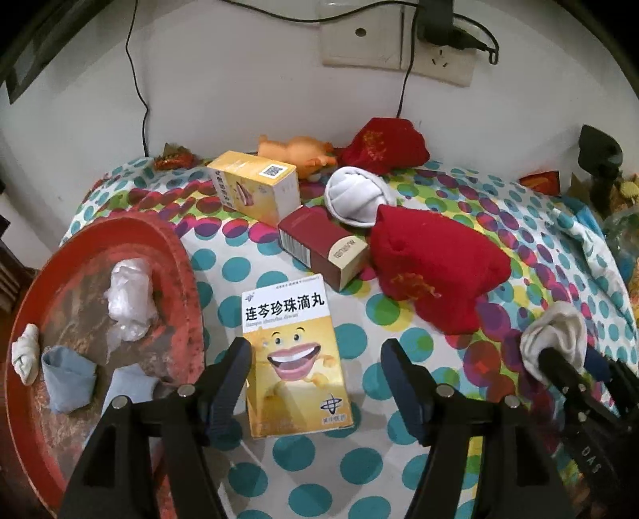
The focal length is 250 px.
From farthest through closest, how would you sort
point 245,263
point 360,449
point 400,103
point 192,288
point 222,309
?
1. point 400,103
2. point 245,263
3. point 222,309
4. point 192,288
5. point 360,449

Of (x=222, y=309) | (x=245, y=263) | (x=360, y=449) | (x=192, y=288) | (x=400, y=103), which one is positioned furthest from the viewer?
(x=400, y=103)

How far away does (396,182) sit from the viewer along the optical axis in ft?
0.790

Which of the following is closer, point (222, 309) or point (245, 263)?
point (222, 309)

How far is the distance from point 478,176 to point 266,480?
38.1cm

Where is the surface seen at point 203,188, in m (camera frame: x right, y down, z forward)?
(-0.130, -0.101, 0.251)

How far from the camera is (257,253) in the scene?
0.195 metres

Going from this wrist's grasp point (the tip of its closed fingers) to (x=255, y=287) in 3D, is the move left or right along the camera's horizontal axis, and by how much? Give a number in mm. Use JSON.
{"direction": "left", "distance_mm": 44}

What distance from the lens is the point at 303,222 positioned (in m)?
0.172

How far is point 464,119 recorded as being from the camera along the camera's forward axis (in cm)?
21.1

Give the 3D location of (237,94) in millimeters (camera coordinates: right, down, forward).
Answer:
(-94, -218, 226)

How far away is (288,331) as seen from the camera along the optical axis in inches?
4.98

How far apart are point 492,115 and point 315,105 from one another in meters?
0.221

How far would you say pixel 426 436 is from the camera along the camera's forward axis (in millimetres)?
60

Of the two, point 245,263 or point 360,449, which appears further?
point 245,263

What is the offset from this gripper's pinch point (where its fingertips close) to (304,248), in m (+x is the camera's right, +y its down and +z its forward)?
(-0.008, -0.053, 0.037)

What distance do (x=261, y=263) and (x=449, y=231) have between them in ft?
0.448

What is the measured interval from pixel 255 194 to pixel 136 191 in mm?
216

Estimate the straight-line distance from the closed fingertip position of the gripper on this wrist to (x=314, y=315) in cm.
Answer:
1.3

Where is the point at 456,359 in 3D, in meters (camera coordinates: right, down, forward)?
(0.094, 0.056, 0.138)

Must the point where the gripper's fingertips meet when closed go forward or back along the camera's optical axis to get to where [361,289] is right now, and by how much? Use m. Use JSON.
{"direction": "forward", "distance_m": 0.042}

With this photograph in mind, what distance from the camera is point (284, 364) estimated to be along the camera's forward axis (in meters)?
0.116

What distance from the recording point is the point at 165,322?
0.531ft

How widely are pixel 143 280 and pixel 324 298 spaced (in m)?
0.128

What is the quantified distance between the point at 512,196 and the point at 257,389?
0.353 m

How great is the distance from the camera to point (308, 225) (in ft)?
0.559
